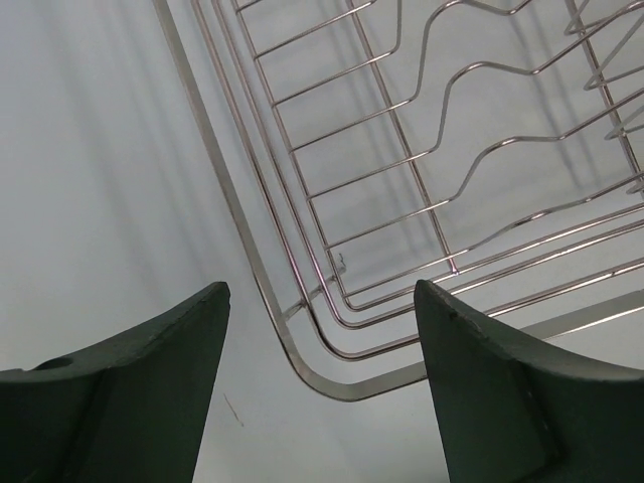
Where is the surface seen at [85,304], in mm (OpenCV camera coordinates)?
(-160, 41, 257)

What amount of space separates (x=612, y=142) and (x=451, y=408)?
8.30 inches

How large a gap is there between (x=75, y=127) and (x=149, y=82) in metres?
0.058

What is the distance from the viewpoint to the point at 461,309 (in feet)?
0.360

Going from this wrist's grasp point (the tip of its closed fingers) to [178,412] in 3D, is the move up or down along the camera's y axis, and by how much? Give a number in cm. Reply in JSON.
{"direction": "down", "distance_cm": 2.5}

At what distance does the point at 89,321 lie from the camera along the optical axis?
257mm

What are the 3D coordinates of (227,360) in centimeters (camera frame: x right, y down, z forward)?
(-6.3, 7.6, 25.0)

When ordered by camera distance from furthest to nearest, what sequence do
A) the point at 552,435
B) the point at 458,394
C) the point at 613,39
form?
1. the point at 613,39
2. the point at 458,394
3. the point at 552,435

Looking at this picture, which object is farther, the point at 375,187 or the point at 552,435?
the point at 375,187

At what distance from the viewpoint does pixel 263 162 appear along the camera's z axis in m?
0.245

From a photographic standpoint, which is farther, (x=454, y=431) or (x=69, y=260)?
(x=69, y=260)

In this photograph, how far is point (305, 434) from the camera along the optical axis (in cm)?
24.8

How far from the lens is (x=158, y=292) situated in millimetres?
252

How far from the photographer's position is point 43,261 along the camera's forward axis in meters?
0.258

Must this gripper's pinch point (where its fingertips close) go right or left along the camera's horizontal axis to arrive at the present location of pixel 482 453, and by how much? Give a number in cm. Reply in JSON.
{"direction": "right", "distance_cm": 3.7}

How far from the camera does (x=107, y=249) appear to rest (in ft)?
0.834

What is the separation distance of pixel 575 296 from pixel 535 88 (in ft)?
0.418

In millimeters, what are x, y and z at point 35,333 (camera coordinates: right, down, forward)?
(-196, 61, 260)

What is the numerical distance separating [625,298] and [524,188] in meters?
0.089

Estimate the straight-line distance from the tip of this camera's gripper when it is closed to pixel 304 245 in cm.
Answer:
9.7

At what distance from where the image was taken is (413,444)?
0.798 ft

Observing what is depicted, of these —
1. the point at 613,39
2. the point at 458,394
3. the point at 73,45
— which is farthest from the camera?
the point at 73,45

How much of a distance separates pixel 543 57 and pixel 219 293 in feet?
0.759

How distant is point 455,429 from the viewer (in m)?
0.105

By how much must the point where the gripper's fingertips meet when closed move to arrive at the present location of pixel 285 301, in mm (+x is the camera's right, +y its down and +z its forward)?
(-24, 19, 97)

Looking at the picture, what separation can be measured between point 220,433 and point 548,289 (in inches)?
8.87

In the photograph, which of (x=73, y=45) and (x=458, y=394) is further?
(x=73, y=45)
